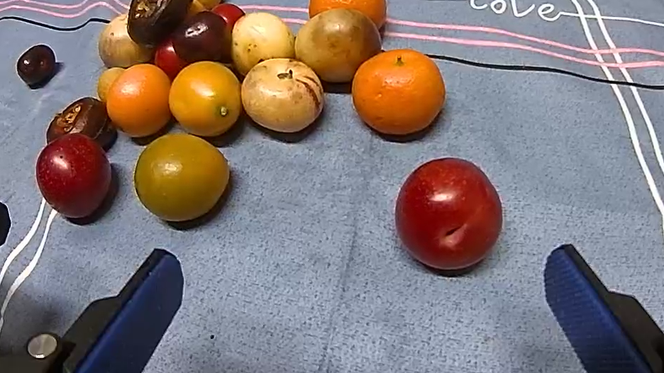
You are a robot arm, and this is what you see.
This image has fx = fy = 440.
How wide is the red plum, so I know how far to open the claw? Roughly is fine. 4 cm
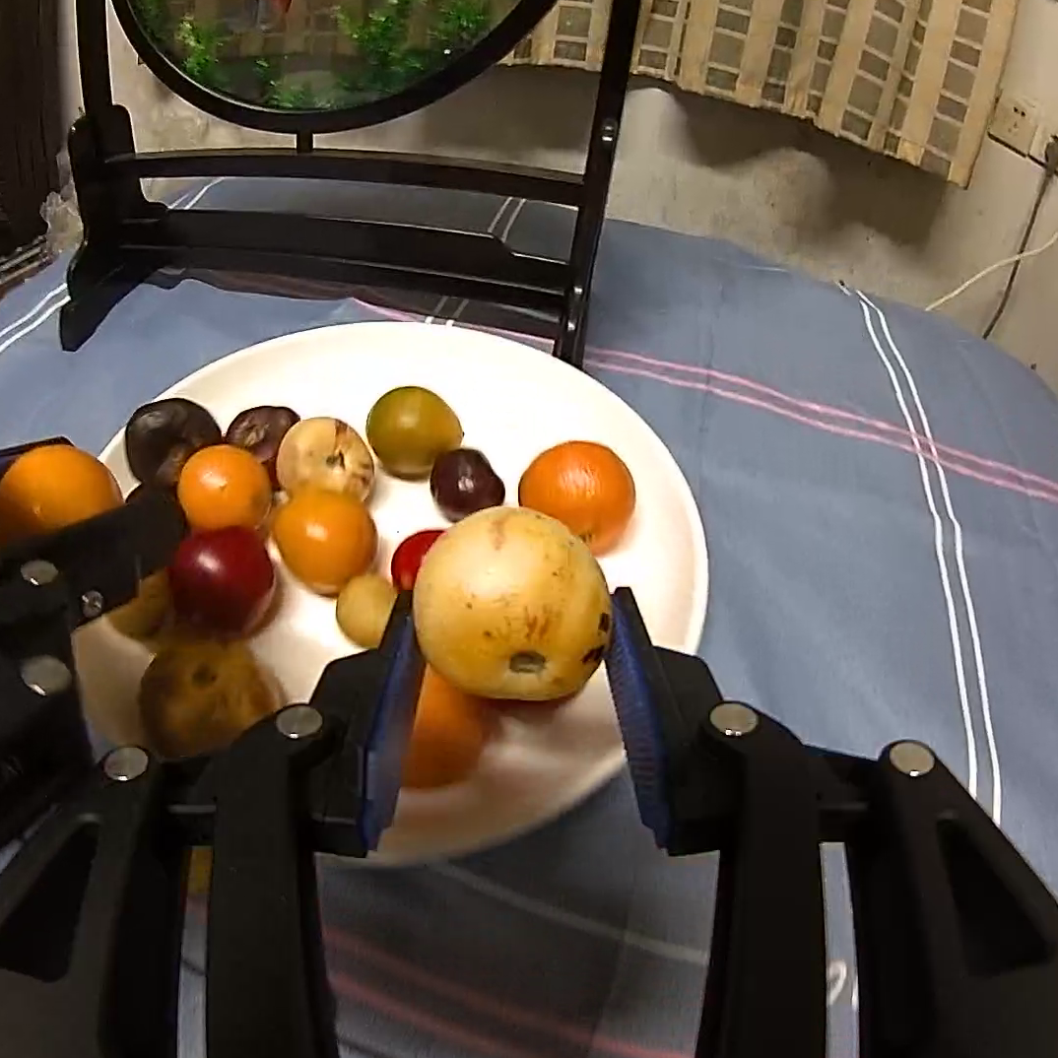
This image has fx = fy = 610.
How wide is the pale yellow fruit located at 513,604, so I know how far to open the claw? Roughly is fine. 3 cm
